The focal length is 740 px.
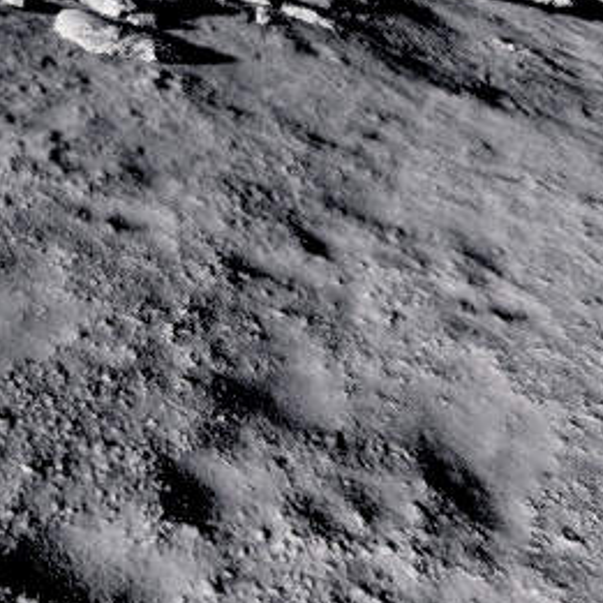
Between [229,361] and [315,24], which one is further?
[315,24]

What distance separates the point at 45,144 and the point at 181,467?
570 centimetres

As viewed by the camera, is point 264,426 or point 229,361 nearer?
point 264,426

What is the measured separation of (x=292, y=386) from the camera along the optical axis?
6361 mm

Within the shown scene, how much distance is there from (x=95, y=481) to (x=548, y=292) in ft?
17.6

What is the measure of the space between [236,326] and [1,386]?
2003 millimetres

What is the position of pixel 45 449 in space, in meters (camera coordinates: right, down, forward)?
(-1.70, 1.05, 5.41)

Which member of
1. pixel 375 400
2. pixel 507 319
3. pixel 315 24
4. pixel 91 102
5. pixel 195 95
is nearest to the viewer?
pixel 375 400

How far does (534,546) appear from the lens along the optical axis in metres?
4.88

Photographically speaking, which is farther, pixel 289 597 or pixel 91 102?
pixel 91 102

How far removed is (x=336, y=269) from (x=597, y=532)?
4219mm

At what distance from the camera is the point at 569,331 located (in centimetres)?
751

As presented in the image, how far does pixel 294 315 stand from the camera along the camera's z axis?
7365 millimetres

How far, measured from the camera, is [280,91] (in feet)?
43.0

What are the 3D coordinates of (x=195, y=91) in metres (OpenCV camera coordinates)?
(-1.49, -3.17, 12.29)

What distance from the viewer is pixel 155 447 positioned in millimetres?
5543

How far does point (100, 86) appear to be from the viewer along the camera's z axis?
11.7m

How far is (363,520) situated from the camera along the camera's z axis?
506cm

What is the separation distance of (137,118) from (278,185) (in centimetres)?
237

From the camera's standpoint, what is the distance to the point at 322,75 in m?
14.3

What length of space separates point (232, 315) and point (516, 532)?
343cm

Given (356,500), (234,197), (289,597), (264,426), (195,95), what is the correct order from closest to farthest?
1. (289,597)
2. (356,500)
3. (264,426)
4. (234,197)
5. (195,95)

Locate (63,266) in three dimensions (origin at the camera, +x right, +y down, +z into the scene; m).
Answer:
(-2.14, -0.28, 7.54)
